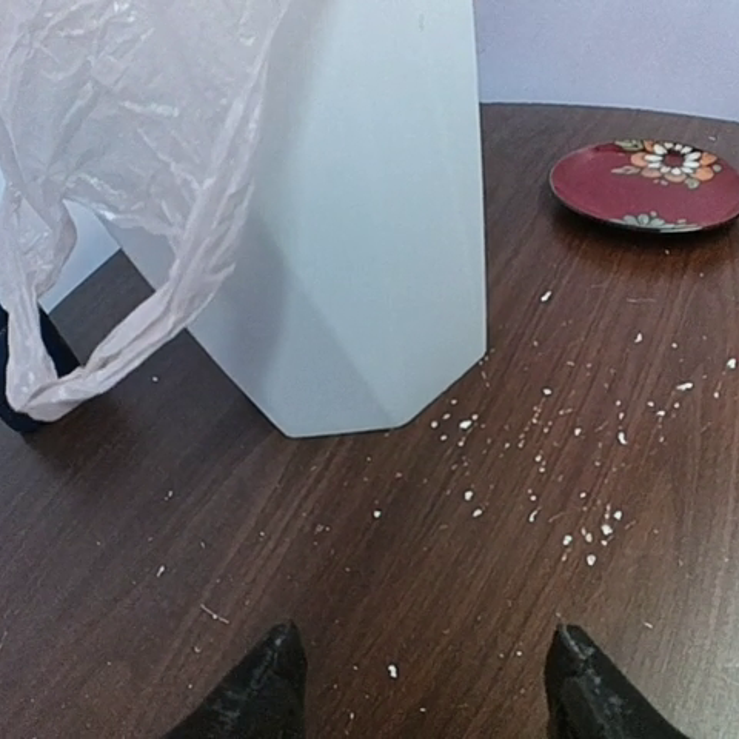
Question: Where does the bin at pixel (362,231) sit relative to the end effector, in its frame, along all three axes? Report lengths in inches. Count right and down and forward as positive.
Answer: (-0.9, -2.4, +5.1)

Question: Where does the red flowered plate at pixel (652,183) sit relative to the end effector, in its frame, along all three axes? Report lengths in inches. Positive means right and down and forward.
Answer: (+7.0, -3.3, +13.0)

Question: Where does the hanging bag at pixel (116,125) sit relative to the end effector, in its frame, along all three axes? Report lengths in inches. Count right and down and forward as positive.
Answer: (-3.7, -4.2, +3.3)

